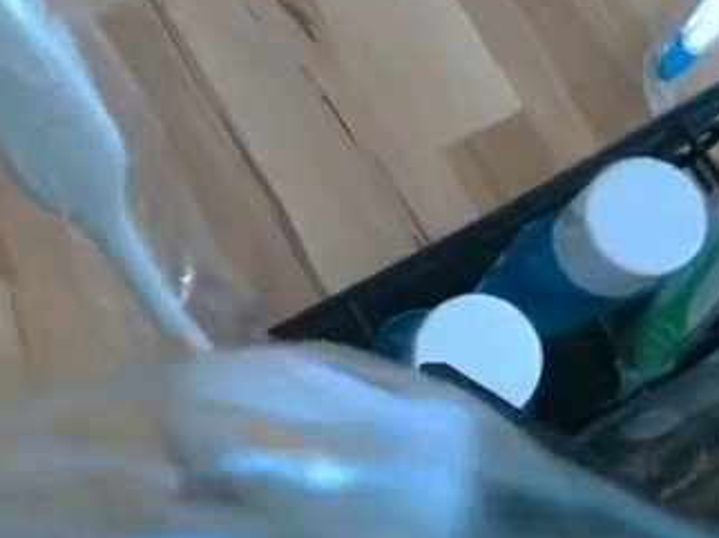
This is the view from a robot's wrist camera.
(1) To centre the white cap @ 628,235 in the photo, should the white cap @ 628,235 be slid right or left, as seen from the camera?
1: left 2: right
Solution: 1: left
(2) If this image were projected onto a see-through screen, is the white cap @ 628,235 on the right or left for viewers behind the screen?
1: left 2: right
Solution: 1: left
